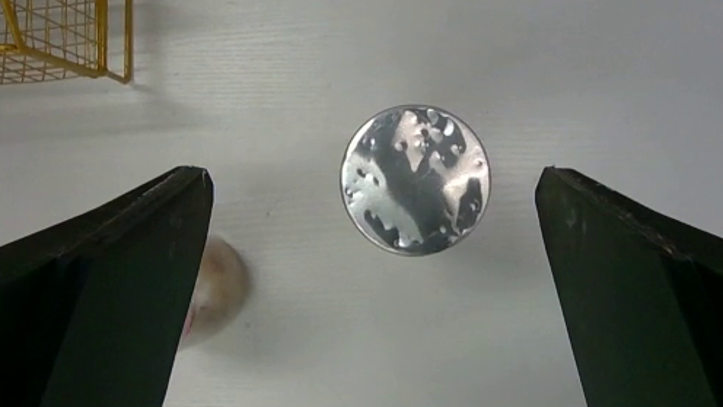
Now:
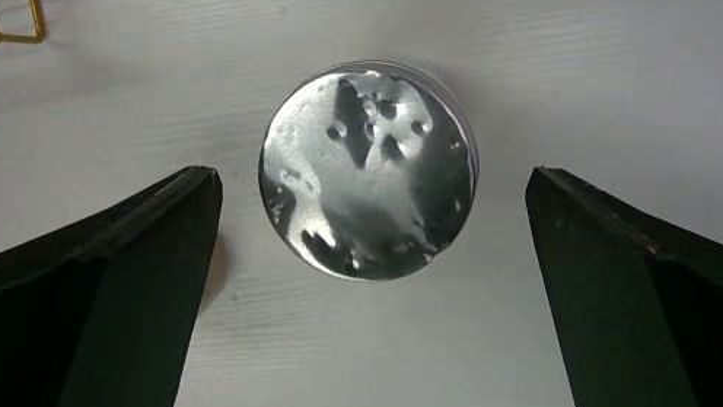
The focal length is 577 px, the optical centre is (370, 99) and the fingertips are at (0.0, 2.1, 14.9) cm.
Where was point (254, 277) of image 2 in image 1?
[268, 305]
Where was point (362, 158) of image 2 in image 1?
[415, 165]
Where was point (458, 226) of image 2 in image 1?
[472, 221]
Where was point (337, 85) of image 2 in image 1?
[402, 113]
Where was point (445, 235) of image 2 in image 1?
[465, 225]
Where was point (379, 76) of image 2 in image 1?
[431, 111]
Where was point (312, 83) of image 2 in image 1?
[383, 113]
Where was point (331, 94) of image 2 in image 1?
[397, 119]
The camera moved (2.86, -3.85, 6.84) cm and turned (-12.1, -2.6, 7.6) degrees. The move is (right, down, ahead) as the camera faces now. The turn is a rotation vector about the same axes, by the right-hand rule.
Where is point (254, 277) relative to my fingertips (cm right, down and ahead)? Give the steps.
Match in image 1: (268, 305)
Lens distortion: small
Without the rotation = (268, 305) rotated by (12.1, 2.6, -7.6) degrees = (318, 184)
Parallax in y = 184 - 277 = -93 px
Pixels from centre = 184 - 99 = 85 px
Depth = (focal length * move down - pixels from centre * move ahead) / parallax = (577 * (-3.85) - 85 * 6.84) / (-93) = (-2221.45 - 581.4) / (-93) = -2802.85 / (-93) = 30.1 cm
Right of the camera = (x - centre x) * depth / focal length = (254 - 370) * 30.1 / 577 = -6.1 cm
Down from the camera = (y - centre y) * depth / focal length = (277 - 99) * 30.1 / 577 = 9.3 cm
Offset = (right, down, depth) - fingertips = (-6.1, 9.3, 30.1) - (0.0, 2.1, 14.9) = (-6.1, 7.2, 15.2) cm
Would closing now pinch that exact spot? no
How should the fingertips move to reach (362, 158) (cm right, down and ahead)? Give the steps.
Match in image 1: (415, 165)
Lens distortion: small
Without the rotation = (415, 165) rotated by (12.1, 2.6, -7.6) degrees = (442, 35)
Parallax in y = 35 - 158 = -123 px
Pixels from centre = 35 - 99 = -64 px
Depth = (focal length * move down - pixels from centre * move ahead) / parallax = (577 * (-3.85) - (-64) * 6.84) / (-123) = (-2221.45 - (-437.76)) / (-123) = -1783.69 / (-123) = 14.5 cm
Right of the camera = (x - centre x) * depth / focal length = (362 - 370) * 14.5 / 577 = -0.2 cm
Down from the camera = (y - centre y) * depth / focal length = (158 - 99) * 14.5 / 577 = 1.5 cm
Offset = (right, down, depth) - fingertips = (-0.2, 1.5, 14.5) - (0.0, 2.1, 14.9) = (-0.2, -0.6, -0.4) cm
Would closing now pinch that exact spot? yes
